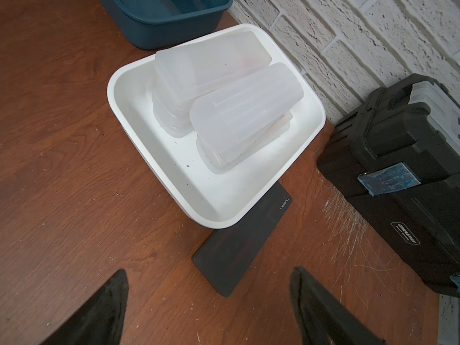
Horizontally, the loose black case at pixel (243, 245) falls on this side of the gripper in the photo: right
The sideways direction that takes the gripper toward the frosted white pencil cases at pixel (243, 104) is right.
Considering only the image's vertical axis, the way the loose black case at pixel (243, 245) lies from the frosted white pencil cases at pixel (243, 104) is down.
